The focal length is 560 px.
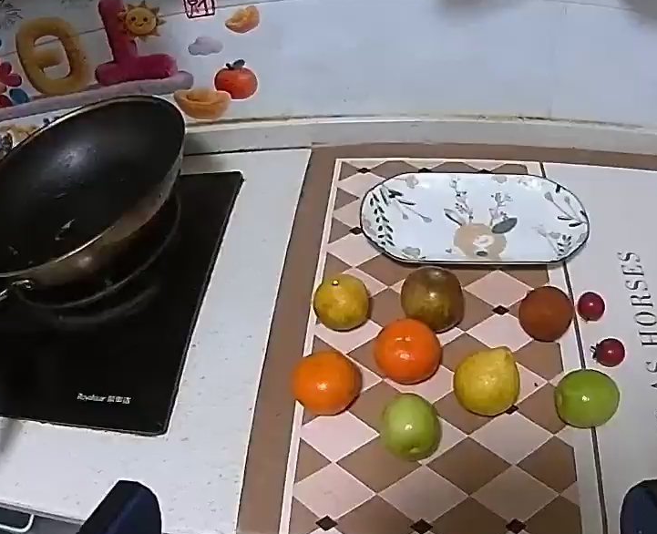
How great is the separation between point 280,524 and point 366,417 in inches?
5.13

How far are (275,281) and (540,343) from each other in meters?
0.302

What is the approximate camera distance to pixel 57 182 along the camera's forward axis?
701 millimetres

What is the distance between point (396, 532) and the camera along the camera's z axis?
1.431 ft

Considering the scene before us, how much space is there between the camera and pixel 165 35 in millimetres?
700

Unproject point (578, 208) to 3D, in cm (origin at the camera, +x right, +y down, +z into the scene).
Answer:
(30.3, -7.7, 63.6)

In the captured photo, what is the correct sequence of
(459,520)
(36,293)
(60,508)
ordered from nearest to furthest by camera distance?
(459,520) < (60,508) < (36,293)

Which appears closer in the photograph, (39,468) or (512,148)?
(39,468)

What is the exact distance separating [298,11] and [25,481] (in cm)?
63.8

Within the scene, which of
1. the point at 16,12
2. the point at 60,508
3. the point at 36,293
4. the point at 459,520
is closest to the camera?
the point at 459,520

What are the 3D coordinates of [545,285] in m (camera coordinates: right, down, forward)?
(0.242, 0.018, 0.593)

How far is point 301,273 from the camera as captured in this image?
0.645m

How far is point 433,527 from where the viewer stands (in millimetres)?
435

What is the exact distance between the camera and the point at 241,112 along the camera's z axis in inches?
31.24

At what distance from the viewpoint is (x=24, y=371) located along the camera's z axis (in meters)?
0.597

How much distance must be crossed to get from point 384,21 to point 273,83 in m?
0.179

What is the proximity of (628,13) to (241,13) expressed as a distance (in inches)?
19.47

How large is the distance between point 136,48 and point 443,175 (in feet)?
1.517

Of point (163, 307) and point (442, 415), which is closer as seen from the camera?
point (442, 415)

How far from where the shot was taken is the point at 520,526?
42.3cm

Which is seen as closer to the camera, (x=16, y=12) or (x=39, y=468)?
(x=39, y=468)

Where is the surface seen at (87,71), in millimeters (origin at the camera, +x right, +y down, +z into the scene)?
(-364, -295, 747)

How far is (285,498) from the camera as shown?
1.539 feet
